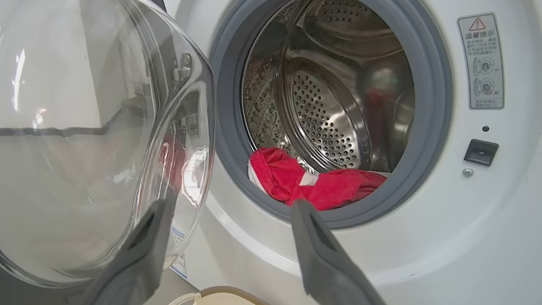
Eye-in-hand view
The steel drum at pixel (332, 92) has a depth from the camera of 75 cm.
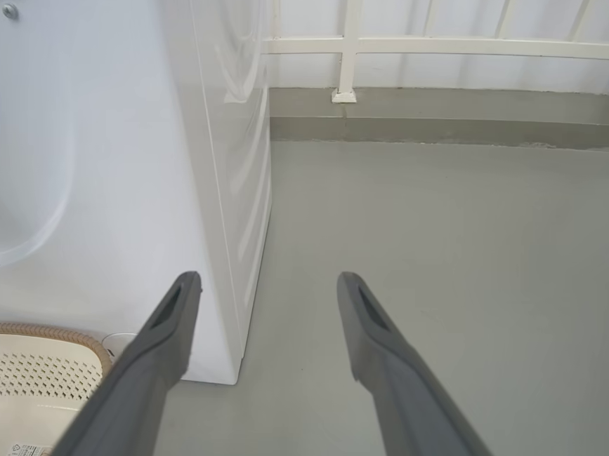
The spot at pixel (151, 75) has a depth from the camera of 19 cm.
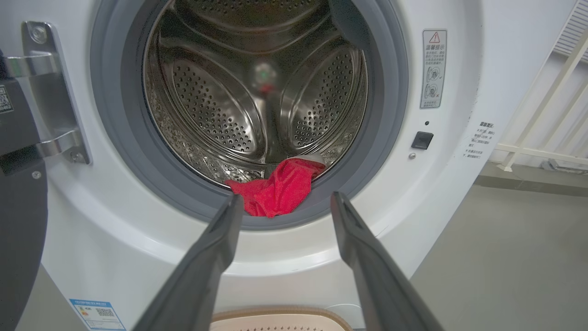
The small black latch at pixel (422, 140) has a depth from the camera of 27 cm.
